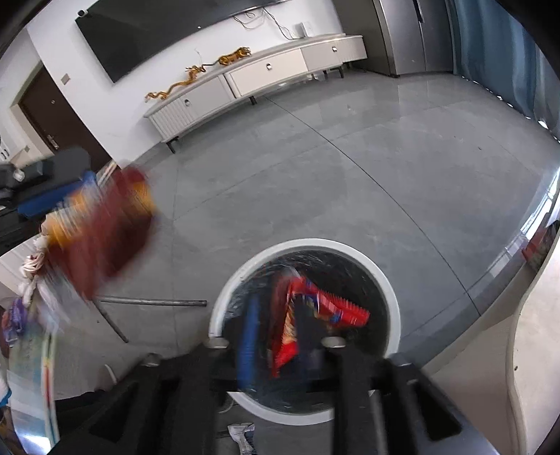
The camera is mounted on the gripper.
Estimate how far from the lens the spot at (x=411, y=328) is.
40.8 cm.
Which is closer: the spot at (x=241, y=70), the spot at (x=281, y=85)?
The spot at (x=241, y=70).
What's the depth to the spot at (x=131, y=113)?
138.1 cm.
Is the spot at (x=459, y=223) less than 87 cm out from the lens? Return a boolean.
True
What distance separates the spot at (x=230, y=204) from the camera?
87.8 cm.
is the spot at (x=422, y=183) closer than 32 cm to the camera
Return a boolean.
False
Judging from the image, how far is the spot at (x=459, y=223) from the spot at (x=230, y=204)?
83.3 cm.
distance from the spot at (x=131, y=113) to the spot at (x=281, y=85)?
130.3 cm.
